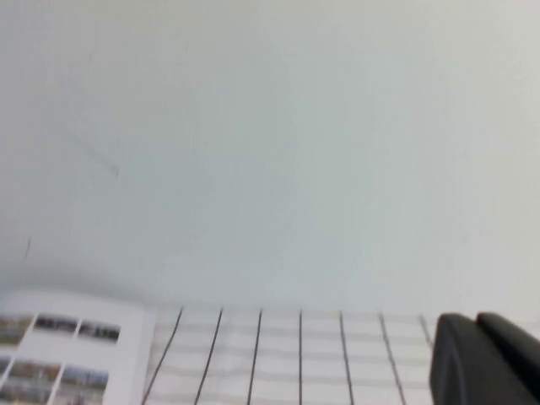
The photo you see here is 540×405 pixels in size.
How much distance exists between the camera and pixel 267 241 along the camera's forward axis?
1.876 ft

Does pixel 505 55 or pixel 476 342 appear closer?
pixel 476 342

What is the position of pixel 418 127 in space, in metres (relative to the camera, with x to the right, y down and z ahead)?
(0.149, -0.086, 0.514)

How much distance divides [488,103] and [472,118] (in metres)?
0.02

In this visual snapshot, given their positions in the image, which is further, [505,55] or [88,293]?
[88,293]

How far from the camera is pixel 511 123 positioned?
1.669ft

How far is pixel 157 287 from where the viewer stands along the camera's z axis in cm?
60.1

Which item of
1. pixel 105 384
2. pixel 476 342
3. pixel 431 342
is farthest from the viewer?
pixel 431 342

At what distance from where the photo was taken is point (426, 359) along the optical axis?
52.7 cm

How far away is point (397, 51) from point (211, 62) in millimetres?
178

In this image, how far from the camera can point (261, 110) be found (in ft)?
1.68

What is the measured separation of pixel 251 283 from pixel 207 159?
156 millimetres

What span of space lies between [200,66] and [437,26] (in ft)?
0.74

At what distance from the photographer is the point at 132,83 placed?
0.51 meters

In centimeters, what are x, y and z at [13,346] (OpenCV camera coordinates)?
(-23.4, 12.2, 47.5)

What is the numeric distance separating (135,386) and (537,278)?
445mm

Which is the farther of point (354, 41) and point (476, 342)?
point (354, 41)

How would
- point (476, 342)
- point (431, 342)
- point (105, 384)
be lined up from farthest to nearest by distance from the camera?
point (431, 342), point (105, 384), point (476, 342)

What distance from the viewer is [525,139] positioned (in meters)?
0.52

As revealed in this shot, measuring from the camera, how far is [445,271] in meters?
0.58

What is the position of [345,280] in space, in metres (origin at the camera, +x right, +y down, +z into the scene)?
(0.088, 0.077, 0.587)

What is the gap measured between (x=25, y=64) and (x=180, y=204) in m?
0.20

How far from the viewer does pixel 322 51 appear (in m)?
0.49
